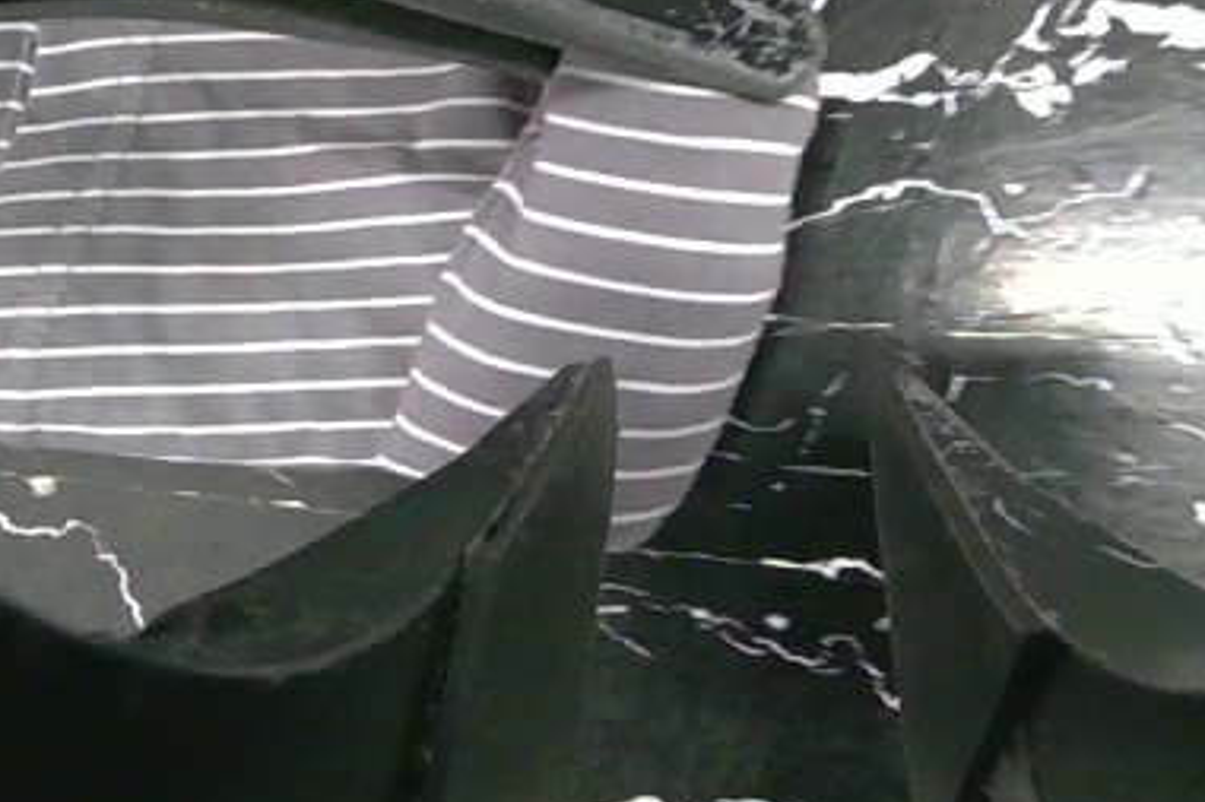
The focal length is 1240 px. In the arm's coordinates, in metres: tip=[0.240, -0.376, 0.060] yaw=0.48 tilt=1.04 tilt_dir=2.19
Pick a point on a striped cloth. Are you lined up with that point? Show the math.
Striped cloth: at (185, 239)
Where the gripper would land if lowered vertically: (806, 419)
Offset right in the image ≈ -0.110 m
Offset up in the image ≈ 0.030 m
Image right, in the arm's axes = (cos(yaw), sin(yaw)) = (cos(0.48), sin(0.48)) = (0.887, 0.462)
Image up, in the arm's axes = (-sin(yaw), cos(yaw)) = (-0.462, 0.887)
Move = offset right · image right + offset up · image up = -0.110 · (0.887, 0.462) + 0.030 · (-0.462, 0.887) = (-0.111, -0.024) m
Target = tip + move = (0.240, -0.376) + (-0.111, -0.024) = (0.129, -0.400) m
Length of the move = √((-0.111)² + (-0.024)²) = 0.114 m
Lined up (within 0.02 m)? 0.114 ≥ 0.02, so no
